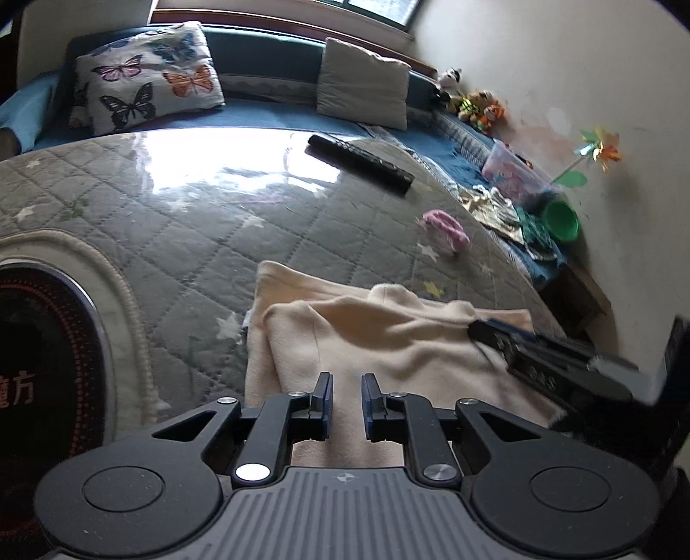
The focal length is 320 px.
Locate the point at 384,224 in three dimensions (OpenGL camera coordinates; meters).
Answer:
(0.042, 0.089, -0.353)

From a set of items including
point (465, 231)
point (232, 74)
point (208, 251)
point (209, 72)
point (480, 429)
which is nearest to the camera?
point (480, 429)

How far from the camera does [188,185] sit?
11.11 inches

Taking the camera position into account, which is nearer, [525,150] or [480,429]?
[480,429]

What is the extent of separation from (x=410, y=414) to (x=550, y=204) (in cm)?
181.8

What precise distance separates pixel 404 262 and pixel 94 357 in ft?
0.936

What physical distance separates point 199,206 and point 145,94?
1111 millimetres

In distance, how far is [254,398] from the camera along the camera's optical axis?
173mm

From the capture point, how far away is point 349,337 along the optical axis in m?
0.212

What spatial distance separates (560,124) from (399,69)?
103.0 centimetres

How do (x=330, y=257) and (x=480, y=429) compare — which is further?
(x=330, y=257)

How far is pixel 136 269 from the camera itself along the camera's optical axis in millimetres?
205

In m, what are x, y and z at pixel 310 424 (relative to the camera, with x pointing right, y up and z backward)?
(-0.012, -0.039, -0.098)

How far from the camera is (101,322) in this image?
0.171 m

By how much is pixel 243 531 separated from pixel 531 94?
7.512 feet

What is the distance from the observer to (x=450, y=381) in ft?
0.696

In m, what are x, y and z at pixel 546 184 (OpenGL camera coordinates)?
(1.059, 0.636, -1.376)

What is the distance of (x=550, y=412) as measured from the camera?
209 millimetres

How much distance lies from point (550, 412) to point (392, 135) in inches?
67.31

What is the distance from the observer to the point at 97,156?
263mm

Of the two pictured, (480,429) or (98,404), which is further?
(98,404)

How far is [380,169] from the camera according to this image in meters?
0.419

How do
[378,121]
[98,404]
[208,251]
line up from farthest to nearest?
[378,121]
[208,251]
[98,404]
